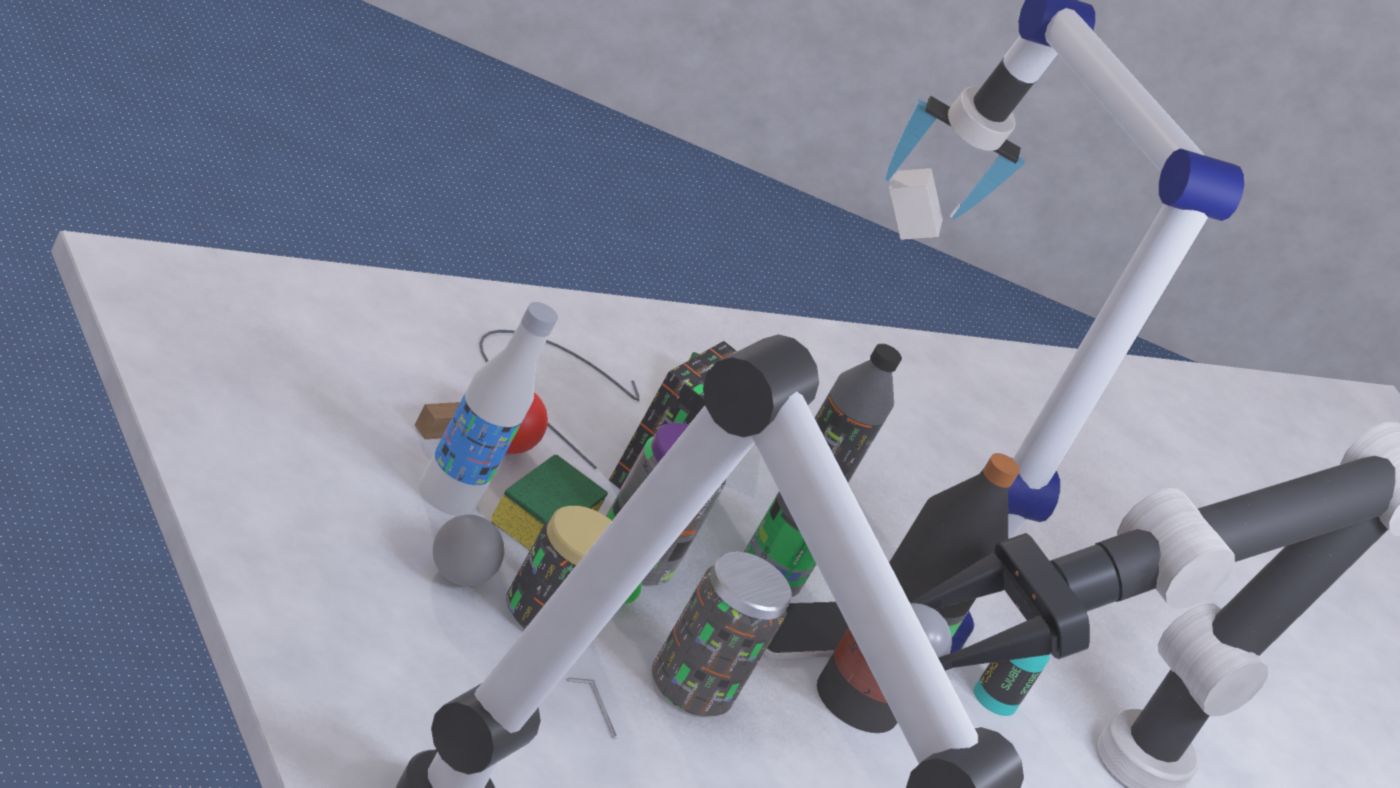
From the camera, how far is the hex key at (599, 701)? Round it. Use a full sentence.
The hex key at (599, 701) is at a depth of 3.5 m.

From this vantage point, how far off is the jar at (722, 634)? Round it. Use a full sentence.
The jar at (722, 634) sits 3.5 m from the camera.

Does the point at (774, 498) sit beyond the 8 m mark from the camera? Yes or no?
no

Quick sanity check: the point at (354, 614) more than 1.4 m out from the camera? Yes or no?
yes

Guess how far the bottle at (487, 418) is from the lens. Round it. Use a full sentence.
In camera coordinates, the bottle at (487, 418) has a depth of 3.6 m.

Is the distance from the camera to the point at (859, 667) smaller than the distance from the camera to the point at (818, 165)? Yes or no?
yes

I want to know how far the point at (1148, 123) is from the camera. Round it. Use a full sentence.
Looking through the camera, the point at (1148, 123) is about 3.6 m away.

